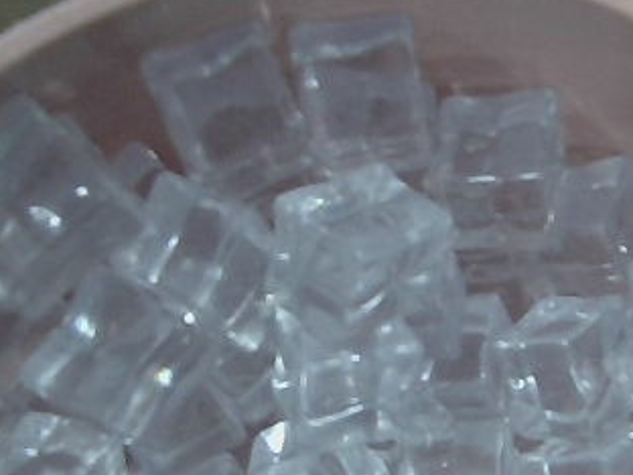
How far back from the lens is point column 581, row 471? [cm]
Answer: Maybe 17.8 centimetres.
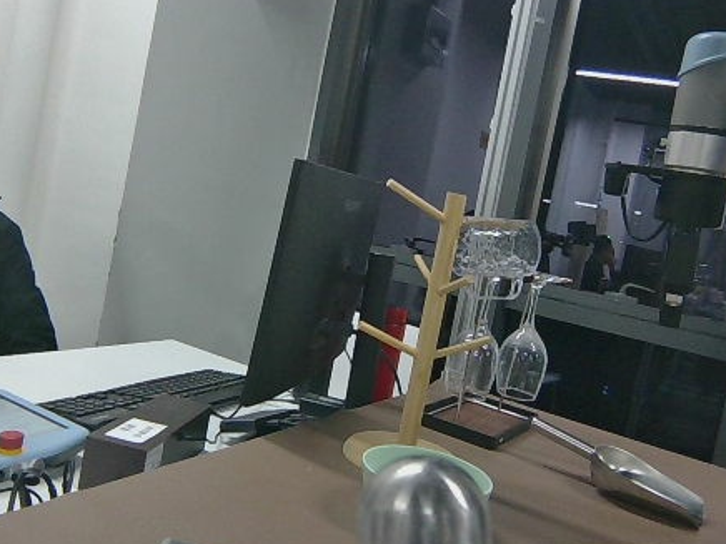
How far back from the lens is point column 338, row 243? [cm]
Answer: Maybe 118.2 centimetres.
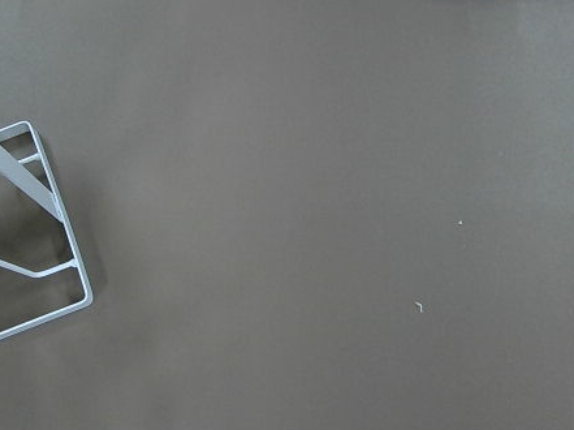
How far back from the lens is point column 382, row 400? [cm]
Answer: Maybe 37.8 centimetres.
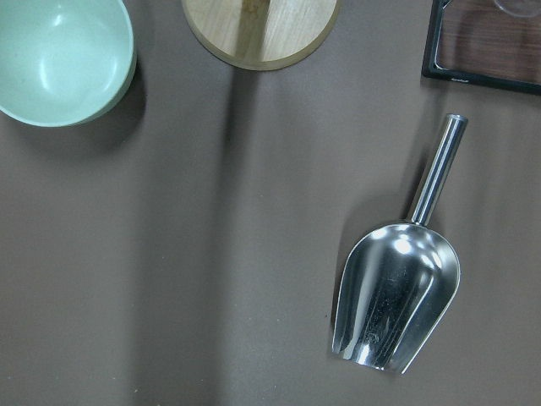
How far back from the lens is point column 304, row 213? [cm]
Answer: Maybe 37.4 centimetres.
